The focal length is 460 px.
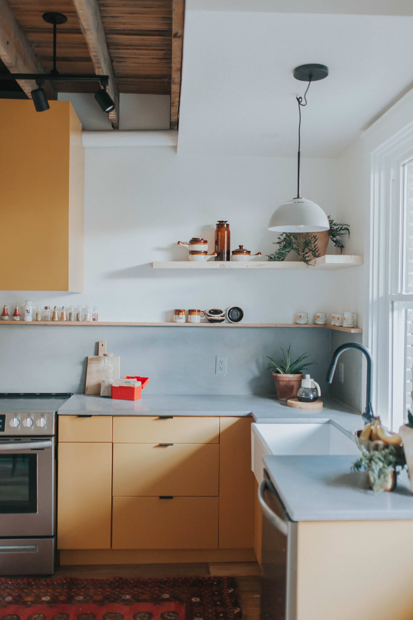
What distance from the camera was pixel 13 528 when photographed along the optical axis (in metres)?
2.53

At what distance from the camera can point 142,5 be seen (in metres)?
2.23

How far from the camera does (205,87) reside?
2123 mm

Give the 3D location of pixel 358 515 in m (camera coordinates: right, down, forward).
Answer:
(0.45, 0.60, 1.34)

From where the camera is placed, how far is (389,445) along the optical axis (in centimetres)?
148

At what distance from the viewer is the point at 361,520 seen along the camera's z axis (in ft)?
4.43

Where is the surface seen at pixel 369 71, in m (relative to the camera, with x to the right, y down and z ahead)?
(0.69, -1.01, 1.95)

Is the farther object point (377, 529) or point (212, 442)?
point (212, 442)

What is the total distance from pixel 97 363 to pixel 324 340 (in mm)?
1577

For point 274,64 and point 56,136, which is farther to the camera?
point 56,136

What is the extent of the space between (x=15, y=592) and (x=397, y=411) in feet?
7.30

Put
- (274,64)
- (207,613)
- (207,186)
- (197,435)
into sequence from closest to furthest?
(274,64) → (207,613) → (197,435) → (207,186)

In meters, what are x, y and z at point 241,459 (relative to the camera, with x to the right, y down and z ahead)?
(0.20, 0.87, 2.66)

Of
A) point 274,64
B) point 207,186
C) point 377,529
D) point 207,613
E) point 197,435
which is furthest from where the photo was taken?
point 207,186

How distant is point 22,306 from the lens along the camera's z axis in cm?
313

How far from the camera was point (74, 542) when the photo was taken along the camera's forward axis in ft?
8.59

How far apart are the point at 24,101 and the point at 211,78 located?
134cm

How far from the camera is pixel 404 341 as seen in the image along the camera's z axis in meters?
2.46

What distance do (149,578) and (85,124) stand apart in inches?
115

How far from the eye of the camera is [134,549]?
2.70m

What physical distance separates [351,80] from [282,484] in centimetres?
172

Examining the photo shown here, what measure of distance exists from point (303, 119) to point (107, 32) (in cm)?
115
